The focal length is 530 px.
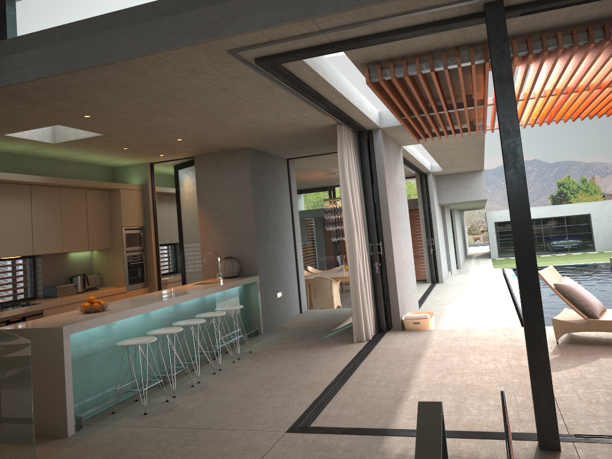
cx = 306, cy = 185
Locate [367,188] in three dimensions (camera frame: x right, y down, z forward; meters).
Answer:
(0.89, 0.05, 7.70)

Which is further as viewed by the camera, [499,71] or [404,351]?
[404,351]

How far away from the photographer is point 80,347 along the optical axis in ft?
15.9

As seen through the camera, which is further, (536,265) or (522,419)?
(522,419)

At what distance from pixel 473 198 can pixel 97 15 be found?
14127 mm

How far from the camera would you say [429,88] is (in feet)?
17.6

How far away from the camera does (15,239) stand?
22.3ft

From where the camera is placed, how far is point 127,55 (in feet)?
13.3

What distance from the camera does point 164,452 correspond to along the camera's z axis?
3864 millimetres

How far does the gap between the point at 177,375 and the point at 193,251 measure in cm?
328

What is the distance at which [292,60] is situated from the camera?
4.30 m

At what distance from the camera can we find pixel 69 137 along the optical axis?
6.79 m

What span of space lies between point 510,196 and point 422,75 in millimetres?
1603

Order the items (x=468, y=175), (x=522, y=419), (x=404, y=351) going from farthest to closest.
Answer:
(x=468, y=175) → (x=404, y=351) → (x=522, y=419)

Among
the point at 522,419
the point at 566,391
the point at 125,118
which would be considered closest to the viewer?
the point at 522,419

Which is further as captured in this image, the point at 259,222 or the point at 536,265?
the point at 259,222

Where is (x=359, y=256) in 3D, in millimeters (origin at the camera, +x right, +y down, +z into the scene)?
(730, 967, 7204)

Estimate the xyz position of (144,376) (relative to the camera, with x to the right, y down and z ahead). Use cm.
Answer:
(-173, 204, 565)

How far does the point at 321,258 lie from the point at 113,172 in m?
9.36

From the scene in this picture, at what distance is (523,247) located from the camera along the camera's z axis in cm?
345

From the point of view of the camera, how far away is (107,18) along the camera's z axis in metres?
4.48

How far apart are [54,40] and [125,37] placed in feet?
3.40

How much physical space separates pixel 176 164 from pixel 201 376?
15.0 ft
